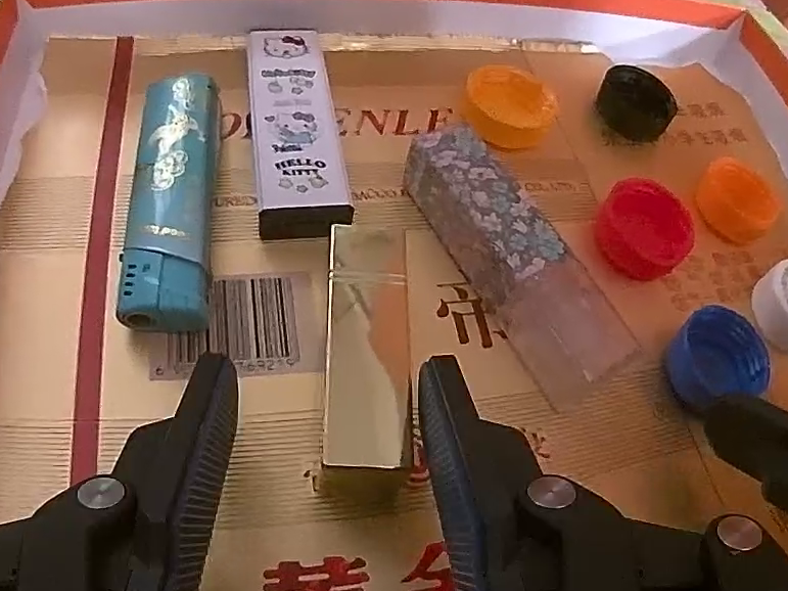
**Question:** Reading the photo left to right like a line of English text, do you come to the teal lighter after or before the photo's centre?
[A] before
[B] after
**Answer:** [A] before

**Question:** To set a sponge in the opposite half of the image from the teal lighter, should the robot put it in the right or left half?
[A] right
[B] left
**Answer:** [A] right

